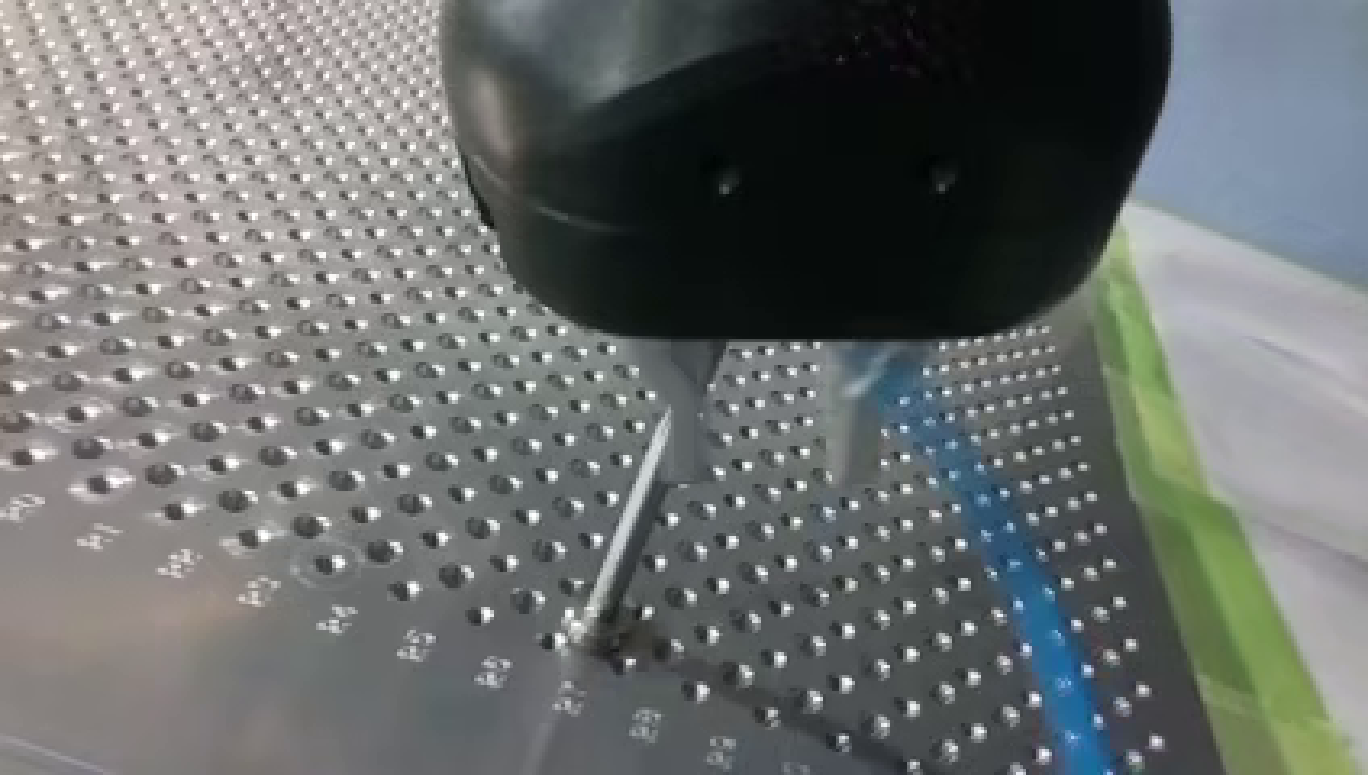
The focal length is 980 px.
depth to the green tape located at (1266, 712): 0.325 metres
